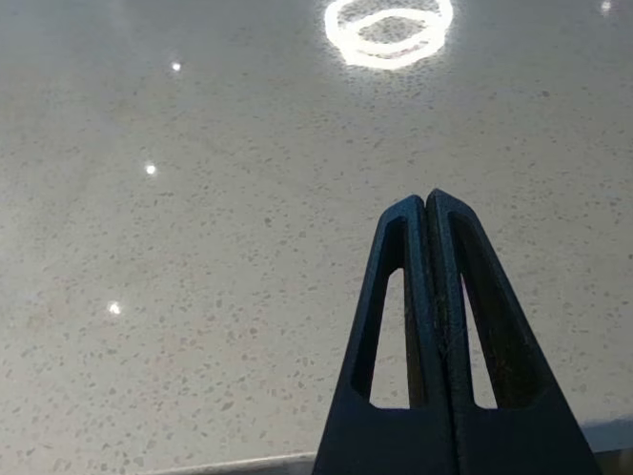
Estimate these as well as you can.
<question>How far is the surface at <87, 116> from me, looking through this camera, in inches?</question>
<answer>Its depth is about 19.2 inches.</answer>
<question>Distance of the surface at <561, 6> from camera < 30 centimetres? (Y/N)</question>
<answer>N</answer>
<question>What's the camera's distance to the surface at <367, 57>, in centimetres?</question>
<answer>Roughly 47.1 centimetres.</answer>
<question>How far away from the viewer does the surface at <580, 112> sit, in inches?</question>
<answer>Close to 15.2 inches.</answer>
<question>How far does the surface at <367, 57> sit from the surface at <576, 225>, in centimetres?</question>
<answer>About 22.0 centimetres, straight-line.</answer>
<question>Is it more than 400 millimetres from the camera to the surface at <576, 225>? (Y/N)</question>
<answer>N</answer>
